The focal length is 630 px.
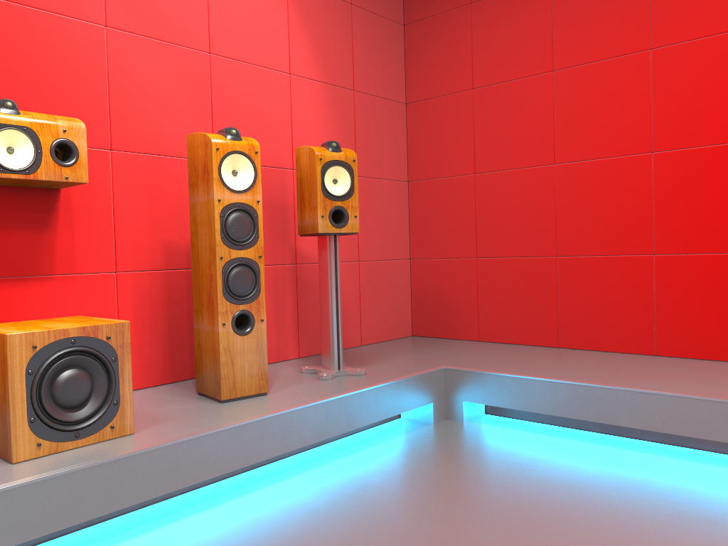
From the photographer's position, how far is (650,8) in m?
3.07

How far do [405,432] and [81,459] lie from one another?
144 centimetres

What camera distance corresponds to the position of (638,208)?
3138 millimetres

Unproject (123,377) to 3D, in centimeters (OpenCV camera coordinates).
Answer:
(-75, 33, 197)

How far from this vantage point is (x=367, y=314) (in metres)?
3.77

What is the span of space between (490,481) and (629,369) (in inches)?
40.0

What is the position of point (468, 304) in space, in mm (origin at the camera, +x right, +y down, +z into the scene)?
(634, 191, 3812)

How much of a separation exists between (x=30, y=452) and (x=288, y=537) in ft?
2.49

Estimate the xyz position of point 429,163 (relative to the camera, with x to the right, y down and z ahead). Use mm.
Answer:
(413, -685, 3955)

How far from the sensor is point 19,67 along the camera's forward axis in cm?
231

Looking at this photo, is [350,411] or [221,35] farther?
[221,35]

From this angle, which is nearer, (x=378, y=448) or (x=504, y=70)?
(x=378, y=448)

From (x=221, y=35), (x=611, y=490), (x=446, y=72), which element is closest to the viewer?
(x=611, y=490)

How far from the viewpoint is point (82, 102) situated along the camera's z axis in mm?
2489

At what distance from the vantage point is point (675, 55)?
300 centimetres

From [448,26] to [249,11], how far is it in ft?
4.30

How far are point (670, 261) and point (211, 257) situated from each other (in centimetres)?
216

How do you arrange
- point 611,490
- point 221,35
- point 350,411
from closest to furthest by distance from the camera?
point 611,490, point 350,411, point 221,35

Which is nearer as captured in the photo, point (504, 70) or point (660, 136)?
point (660, 136)

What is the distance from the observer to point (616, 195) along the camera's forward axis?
126 inches

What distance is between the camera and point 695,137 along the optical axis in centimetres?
295

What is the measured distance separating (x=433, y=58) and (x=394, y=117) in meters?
0.43

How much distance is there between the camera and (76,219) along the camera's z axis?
2470mm
